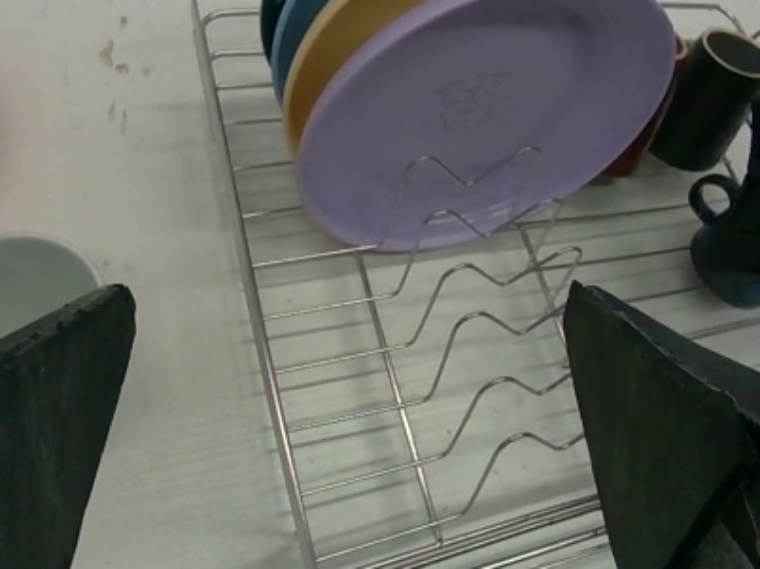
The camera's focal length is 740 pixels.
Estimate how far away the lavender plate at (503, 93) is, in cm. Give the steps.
Physical size ≈ 18.6 cm
Edges: (300, 193), (664, 16)
Size in the image = √((664 − 300)² + (193 − 16)²) = 405 px
Distance from the camera = focal length × physical size ÷ size in the image = 740 × 18.6 ÷ 405 = 34.0 cm
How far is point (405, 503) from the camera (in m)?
0.383
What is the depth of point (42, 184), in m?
0.408
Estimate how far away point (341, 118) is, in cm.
32.8
